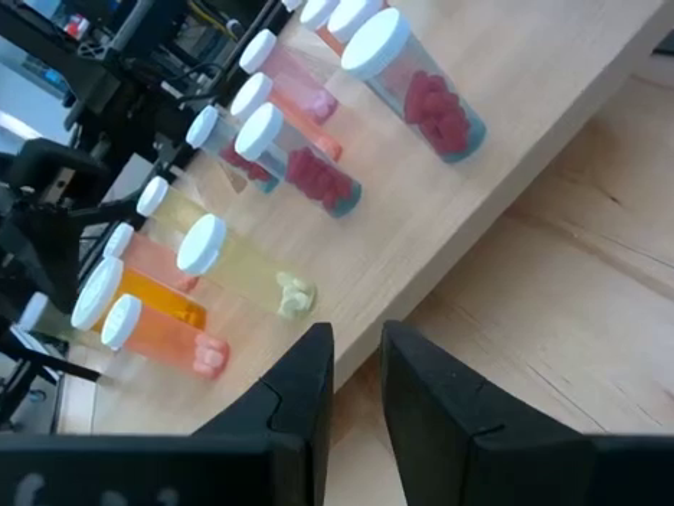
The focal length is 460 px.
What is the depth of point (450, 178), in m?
0.196
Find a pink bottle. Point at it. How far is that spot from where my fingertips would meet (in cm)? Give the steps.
Where the fingertips would meet: pixel (348, 339), depth ≈ 10.9 cm
Pink bottle: pixel (267, 58), depth ≈ 27.0 cm
Ahead = object depth − fingertip depth = 27.0 − 10.9 = 16.1 cm
Right of the fingertips ≈ -3.3 cm
Down from the fingertips ≈ -13.9 cm
Straight-line distance = √(ahead² + right² + down²) = √(16.1² + (-3.3)² + (-13.9)²) = 21.5 cm
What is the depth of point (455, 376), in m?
0.073
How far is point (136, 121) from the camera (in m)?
0.649
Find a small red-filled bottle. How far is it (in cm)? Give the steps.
Pixel: (141, 330)
Edges: (109, 316), (223, 371)
Size in the image = √((223 − 109)² + (371 − 316)²) = 127 px
True size ≈ 7.0 cm
Depth = focal length × true size / size in the image = 460 × 7.0 / 127 = 25.4 cm
